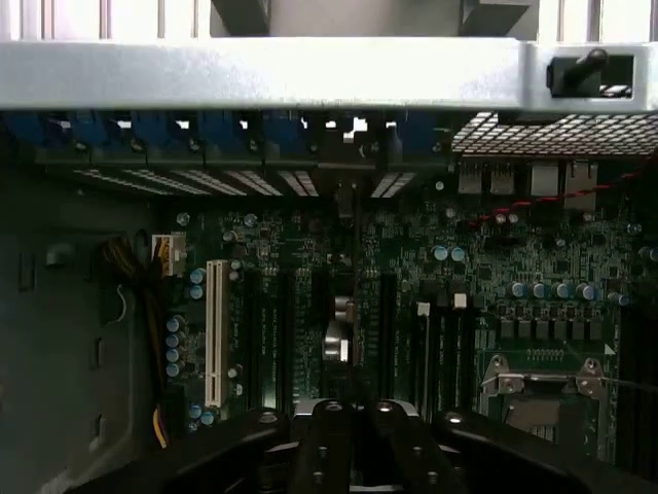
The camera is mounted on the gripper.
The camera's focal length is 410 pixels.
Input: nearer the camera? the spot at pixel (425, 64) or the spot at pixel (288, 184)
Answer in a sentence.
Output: The spot at pixel (425, 64) is in front.
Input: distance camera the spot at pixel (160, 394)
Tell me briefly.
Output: Looks like 23.9 cm.
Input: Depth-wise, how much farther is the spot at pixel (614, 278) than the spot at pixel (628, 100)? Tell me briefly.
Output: 14.6 cm behind.
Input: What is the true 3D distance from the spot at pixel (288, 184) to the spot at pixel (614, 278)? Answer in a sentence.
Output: I'd say 20.1 cm.
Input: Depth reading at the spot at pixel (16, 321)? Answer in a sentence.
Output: It's roughly 14.5 cm from the lens.
